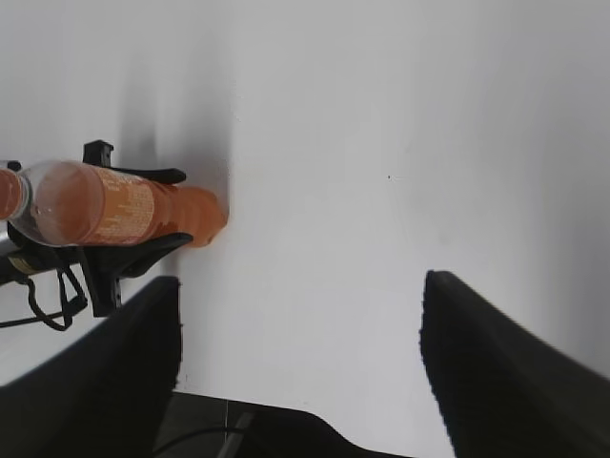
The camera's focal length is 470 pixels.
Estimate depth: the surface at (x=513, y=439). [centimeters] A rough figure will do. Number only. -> 7
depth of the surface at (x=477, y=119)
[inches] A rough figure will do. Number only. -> 16
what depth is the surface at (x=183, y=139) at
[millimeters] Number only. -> 504
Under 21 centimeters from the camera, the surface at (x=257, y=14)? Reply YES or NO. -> NO
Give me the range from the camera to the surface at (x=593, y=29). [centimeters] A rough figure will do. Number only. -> 38
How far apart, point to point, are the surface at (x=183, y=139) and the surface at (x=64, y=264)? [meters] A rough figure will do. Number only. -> 0.17
